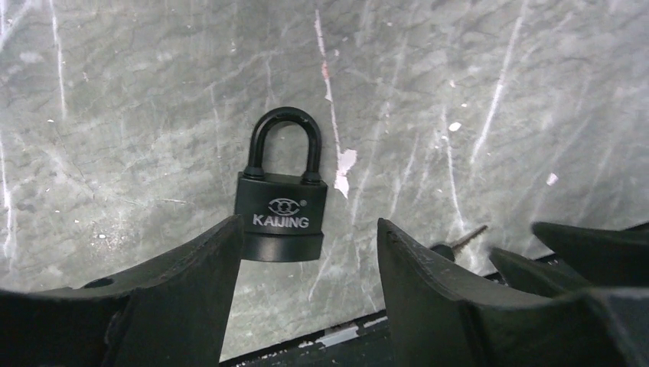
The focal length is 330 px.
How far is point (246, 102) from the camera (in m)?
0.189
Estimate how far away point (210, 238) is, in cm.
11.2
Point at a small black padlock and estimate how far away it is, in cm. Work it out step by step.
Position in the image: (280, 199)
Endpoints: (276, 260), (288, 107)
Size in pixels = sqrt((288 - 276)^2 + (260 - 107)^2) = 153 px
Physical size ≈ 8.9 cm
Depth = focal length * physical size / size in pixels = 330 * 8.9 / 153 = 19.2 cm
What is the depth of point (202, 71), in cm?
17.9
